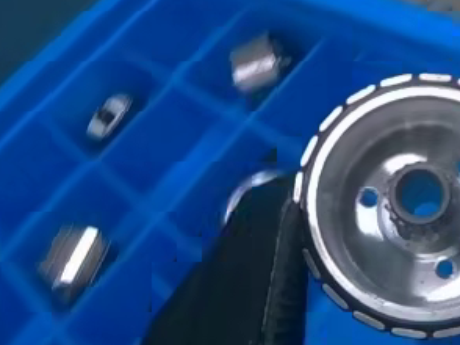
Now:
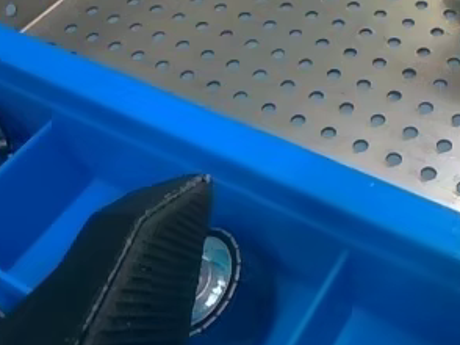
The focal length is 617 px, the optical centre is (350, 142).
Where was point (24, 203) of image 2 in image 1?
[307, 103]
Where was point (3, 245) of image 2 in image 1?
[296, 127]
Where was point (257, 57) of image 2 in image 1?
out of view
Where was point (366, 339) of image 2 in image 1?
out of view
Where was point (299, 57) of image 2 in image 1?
out of view
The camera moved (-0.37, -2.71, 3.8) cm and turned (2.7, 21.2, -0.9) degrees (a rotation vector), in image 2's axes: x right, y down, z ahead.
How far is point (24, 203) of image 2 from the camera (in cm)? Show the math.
In image 1: (307, 103)
Lens distortion: small
Without the rotation = (307, 103) rotated by (-2.7, -21.2, 0.9) degrees = (61, 127)
Disparity in y = 127 − 203 = -76 px
Pixels from centre = 127 − 142 = -15 px
Depth = (focal length × move down − pixels from centre × move ahead) ÷ disparity = (617 × (-2.71) − (-15) × 3.8) ÷ (-76) = (-1672.07 − (-57)) ÷ (-76) = -1615.07 ÷ (-76) = 21.3 cm
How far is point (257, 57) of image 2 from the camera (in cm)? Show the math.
In image 1: out of view, so can't triangulate
Depth ≈ 28.7 cm
